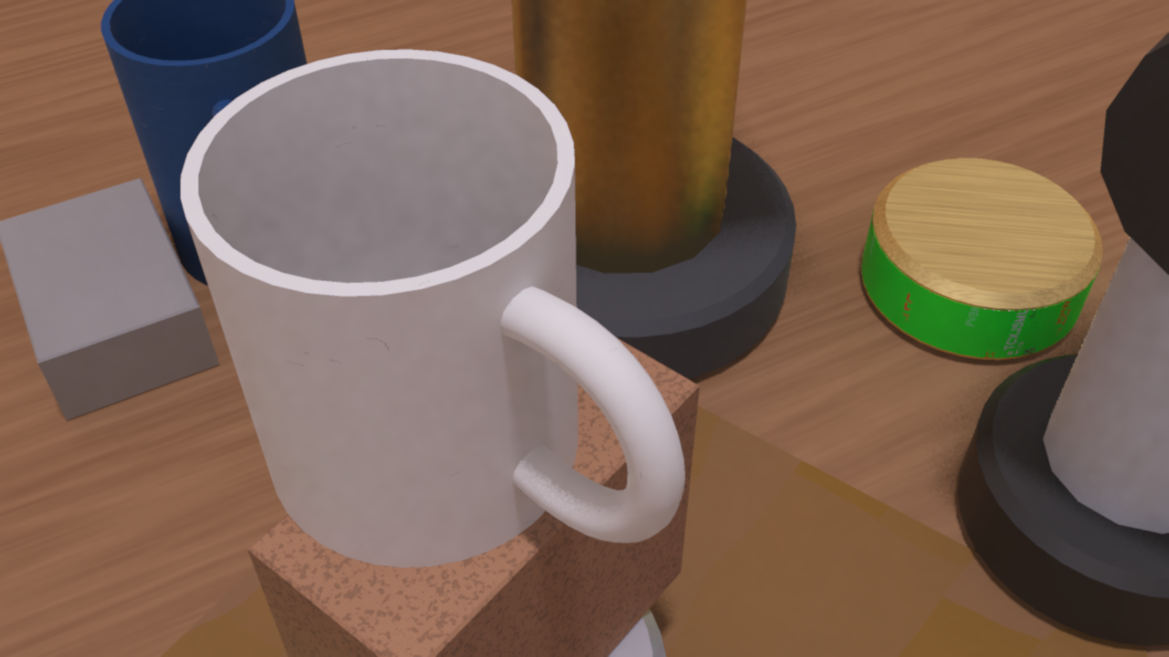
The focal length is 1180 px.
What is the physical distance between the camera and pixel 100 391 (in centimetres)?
42.6

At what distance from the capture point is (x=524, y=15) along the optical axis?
0.374m

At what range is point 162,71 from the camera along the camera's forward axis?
0.398 meters

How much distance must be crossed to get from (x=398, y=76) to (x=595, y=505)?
9.4 centimetres

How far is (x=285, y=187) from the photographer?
0.244 metres

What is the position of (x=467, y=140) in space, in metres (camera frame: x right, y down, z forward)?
(-0.024, -0.039, 0.247)

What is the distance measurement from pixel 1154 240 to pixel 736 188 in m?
0.200

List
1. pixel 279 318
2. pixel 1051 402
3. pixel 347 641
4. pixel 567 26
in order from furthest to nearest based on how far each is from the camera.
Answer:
pixel 1051 402, pixel 567 26, pixel 347 641, pixel 279 318

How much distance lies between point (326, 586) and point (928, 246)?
278 millimetres

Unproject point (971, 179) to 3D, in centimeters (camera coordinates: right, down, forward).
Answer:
(15.2, -5.9, 46.5)

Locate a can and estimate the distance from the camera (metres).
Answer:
[980,258], 0.434 metres

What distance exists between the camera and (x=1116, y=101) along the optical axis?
0.872 ft

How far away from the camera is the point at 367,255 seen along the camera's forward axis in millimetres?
270

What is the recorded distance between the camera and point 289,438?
225 mm

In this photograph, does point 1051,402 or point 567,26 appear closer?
point 567,26

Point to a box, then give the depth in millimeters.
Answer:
(104, 297), 426 millimeters

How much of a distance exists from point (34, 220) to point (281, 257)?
0.252 m

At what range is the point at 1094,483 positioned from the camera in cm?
35.0

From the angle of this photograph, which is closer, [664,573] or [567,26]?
[664,573]
